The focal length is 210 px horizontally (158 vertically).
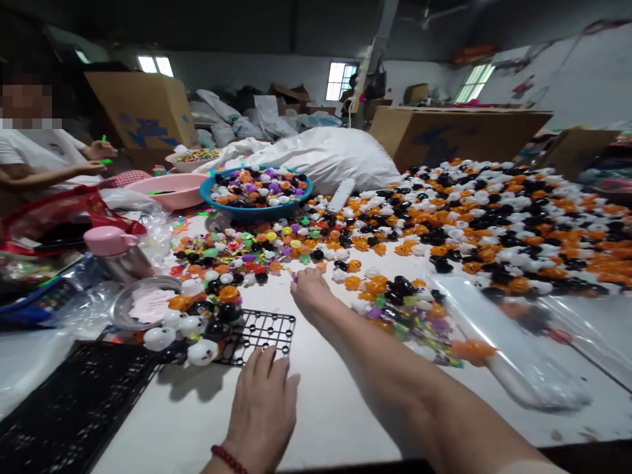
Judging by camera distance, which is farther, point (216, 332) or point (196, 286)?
point (196, 286)

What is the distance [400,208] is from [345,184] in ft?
0.771

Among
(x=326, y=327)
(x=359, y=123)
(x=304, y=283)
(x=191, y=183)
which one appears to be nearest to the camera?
(x=326, y=327)

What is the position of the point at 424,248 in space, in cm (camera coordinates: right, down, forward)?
(33.1, 4.6, 69.9)

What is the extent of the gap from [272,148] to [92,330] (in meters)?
1.248

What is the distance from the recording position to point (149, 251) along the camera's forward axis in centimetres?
50.0

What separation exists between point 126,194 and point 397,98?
7945mm

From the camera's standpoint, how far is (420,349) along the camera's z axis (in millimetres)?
399

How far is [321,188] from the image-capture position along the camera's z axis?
892mm

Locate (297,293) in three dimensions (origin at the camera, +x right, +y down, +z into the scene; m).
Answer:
(-0.042, 0.167, 0.459)

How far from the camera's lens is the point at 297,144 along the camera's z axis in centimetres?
113.3

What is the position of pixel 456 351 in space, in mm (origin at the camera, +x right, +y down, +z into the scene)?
(254, 279, 419)

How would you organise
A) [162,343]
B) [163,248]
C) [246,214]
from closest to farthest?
[162,343] < [163,248] < [246,214]

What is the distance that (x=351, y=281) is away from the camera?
1.761 ft

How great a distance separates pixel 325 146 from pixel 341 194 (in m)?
0.283

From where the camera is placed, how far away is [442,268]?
628 mm

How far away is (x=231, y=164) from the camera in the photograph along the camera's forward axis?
1227 millimetres

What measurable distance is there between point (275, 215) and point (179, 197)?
1.323 ft

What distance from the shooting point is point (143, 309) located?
1.265ft

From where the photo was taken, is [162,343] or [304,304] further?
[304,304]

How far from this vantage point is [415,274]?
0.613 meters

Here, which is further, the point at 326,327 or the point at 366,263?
the point at 366,263

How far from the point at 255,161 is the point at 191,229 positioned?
49.4cm
